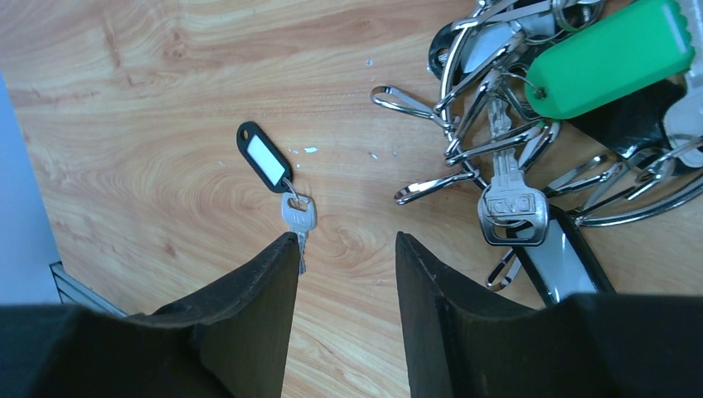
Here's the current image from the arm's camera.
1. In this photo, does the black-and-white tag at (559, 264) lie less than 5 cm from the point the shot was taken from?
No
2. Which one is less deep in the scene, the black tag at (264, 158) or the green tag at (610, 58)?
green tag
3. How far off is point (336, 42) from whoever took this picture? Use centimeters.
15.8
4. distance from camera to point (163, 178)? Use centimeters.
28.2
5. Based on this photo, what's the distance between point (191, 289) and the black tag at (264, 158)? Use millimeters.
170
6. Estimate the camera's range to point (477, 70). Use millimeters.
116
